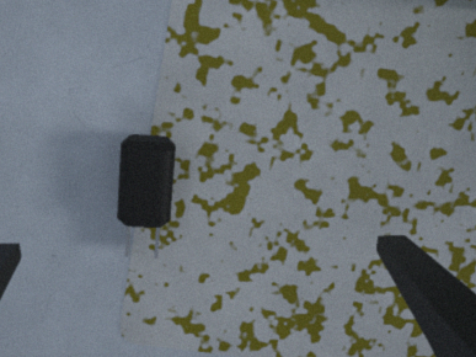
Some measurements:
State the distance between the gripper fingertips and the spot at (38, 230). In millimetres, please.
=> About 107 mm
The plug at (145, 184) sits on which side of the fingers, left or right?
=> Left
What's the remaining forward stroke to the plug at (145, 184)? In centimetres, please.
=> About 5.9 cm
